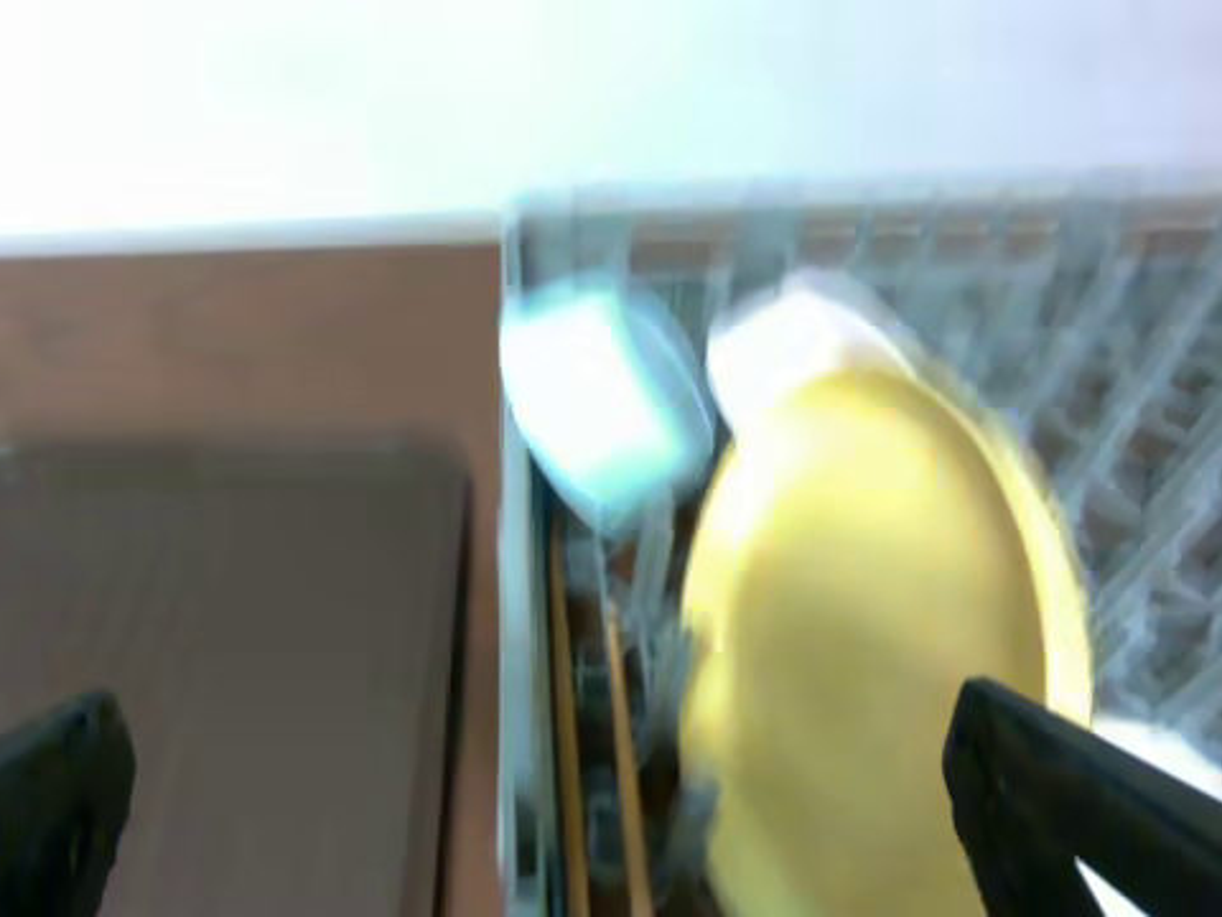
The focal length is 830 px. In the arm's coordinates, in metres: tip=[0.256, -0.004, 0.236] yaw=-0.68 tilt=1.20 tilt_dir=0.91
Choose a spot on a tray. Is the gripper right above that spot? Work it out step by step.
Tray: pixel (227, 582)
Where the gripper would land: below the image
Error right in the image: about -0.159 m
Error up in the image: about 0.200 m
Image right, in the arm's axes = (cos(yaw), sin(yaw)) = (cos(-0.68), sin(-0.68)) = (0.778, -0.629)
Image up, in the arm's axes = (-sin(yaw), cos(yaw)) = (0.629, 0.778)
Move = error right * image right + error up * image up = -0.159 * (0.778, -0.629) + 0.200 * (0.629, 0.778) = (0.002, 0.256) m
New position = tip + move = (0.256, -0.004) + (0.002, 0.256) = (0.258, 0.252) m
Distance to move = sqrt(0.002^2 + 0.256^2) = 0.256 m
Lined up (within 0.02 m)? 0.256 >= 0.02, so no
